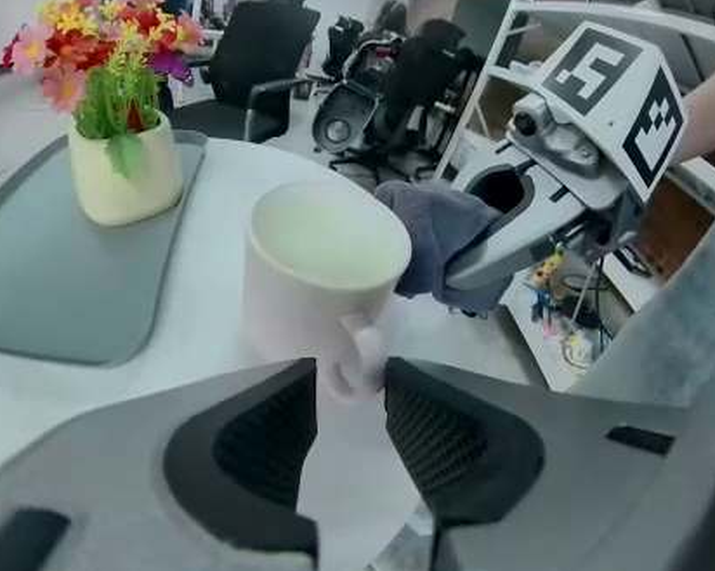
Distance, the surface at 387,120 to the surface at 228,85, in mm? ~913 mm.
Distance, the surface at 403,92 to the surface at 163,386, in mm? ~1624 mm.
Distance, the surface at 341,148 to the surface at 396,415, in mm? ~1639 mm.
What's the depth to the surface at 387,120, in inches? ~53.2 in.
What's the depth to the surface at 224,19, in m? ~1.473 m.
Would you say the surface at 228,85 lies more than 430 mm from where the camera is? Yep.
